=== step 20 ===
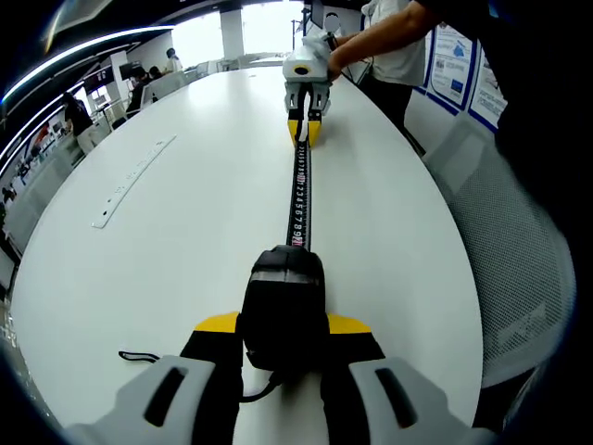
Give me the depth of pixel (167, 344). It's about 13.4 centimeters away.
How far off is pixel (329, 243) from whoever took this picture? Roughly 20.9 centimeters.
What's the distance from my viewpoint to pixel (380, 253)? Roughly 20.1 centimeters from the viewpoint.
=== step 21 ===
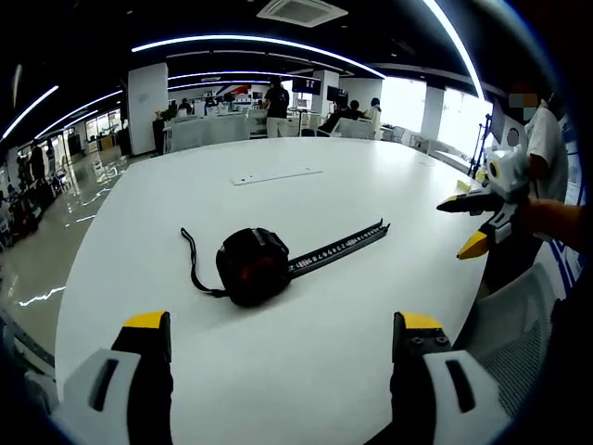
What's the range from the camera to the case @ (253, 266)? Looks like 20.4 centimeters.
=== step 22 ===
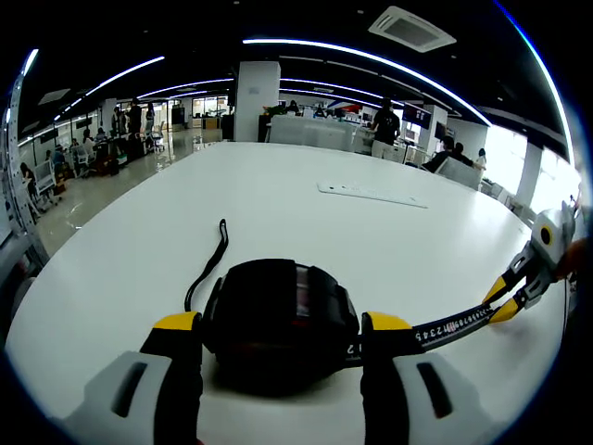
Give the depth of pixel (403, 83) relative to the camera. I'd say 369.5 centimeters.
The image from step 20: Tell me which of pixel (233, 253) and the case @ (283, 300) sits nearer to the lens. the case @ (283, 300)
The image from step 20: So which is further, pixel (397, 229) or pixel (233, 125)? The more distant is pixel (233, 125).
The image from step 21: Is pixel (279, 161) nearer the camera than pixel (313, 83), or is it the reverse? Should be pixel (279, 161).
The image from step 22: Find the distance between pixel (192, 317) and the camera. I'd estimate 8.6 centimeters.
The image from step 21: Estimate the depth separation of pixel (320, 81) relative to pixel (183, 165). Pixel (320, 81) is farther by 252.1 centimeters.
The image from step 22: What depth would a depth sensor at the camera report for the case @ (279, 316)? Somewhere near 6.9 centimeters.
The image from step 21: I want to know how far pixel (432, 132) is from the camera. Approximately 387.9 centimeters.
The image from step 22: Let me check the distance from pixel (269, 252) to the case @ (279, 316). My estimate is 15.6 centimeters.
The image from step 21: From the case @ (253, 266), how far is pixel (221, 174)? About 45.8 centimeters.
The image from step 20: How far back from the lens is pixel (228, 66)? The depth is 362.4 centimeters.
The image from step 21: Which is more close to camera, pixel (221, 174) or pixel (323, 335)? Pixel (323, 335).
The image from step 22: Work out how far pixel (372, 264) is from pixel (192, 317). Somewhere around 20.2 centimeters.
